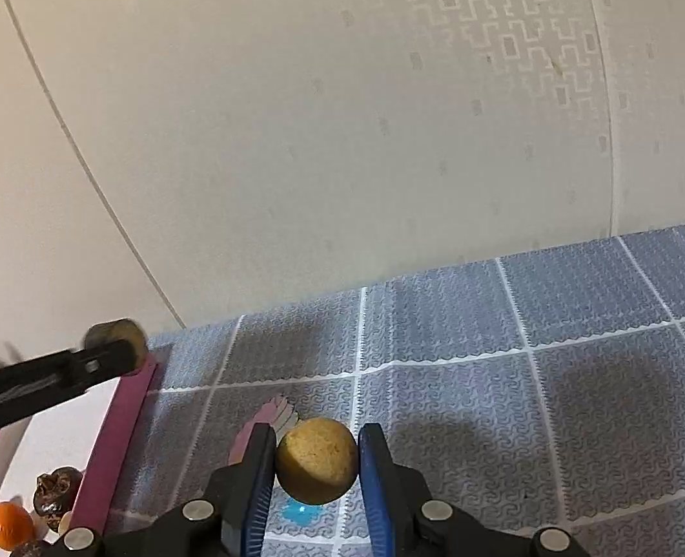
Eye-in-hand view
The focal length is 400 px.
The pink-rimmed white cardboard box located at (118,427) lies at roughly 235 mm from the camera.
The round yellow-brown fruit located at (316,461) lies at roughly 103 mm from the camera.
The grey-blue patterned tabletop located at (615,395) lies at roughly 164 mm from the camera.
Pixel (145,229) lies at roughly 301 mm from the camera.
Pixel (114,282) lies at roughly 334 mm from the camera.
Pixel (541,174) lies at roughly 252 mm from the camera.
